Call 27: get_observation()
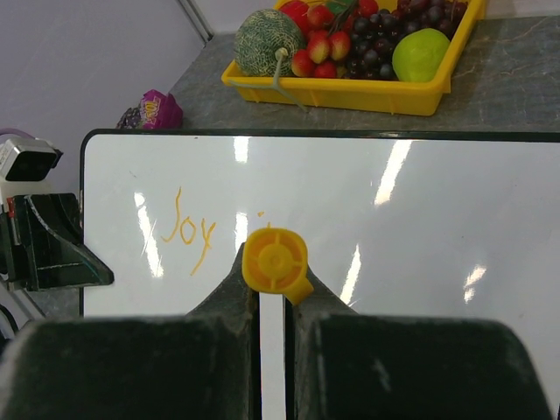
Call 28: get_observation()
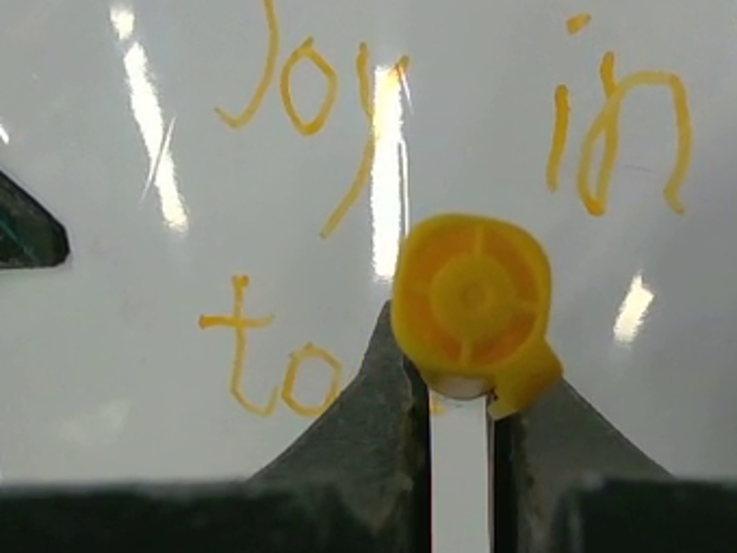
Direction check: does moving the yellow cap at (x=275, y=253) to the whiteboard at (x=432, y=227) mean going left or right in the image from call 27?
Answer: Right.
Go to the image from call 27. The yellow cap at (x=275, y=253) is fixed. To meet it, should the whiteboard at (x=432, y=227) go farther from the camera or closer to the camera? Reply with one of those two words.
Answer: Closer.
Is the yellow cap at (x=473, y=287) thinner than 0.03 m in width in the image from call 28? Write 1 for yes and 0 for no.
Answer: 1
